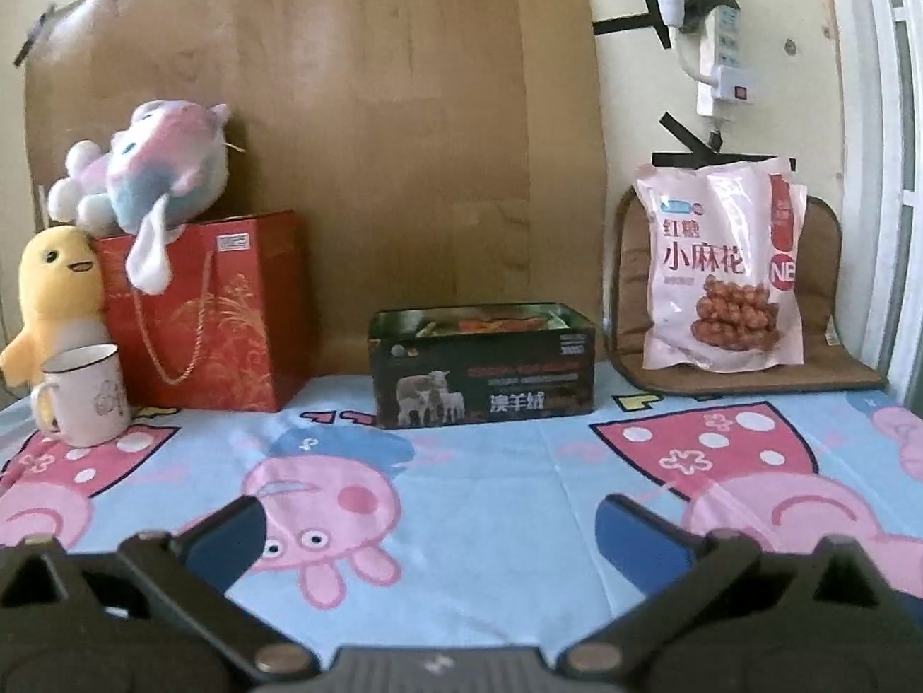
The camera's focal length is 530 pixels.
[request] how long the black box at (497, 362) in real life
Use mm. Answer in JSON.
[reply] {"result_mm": 200}
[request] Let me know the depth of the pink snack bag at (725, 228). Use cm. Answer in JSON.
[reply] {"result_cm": 51.0}
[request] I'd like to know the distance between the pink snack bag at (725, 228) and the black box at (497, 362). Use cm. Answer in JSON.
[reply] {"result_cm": 31.5}
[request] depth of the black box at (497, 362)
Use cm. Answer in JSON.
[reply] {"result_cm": 45.6}
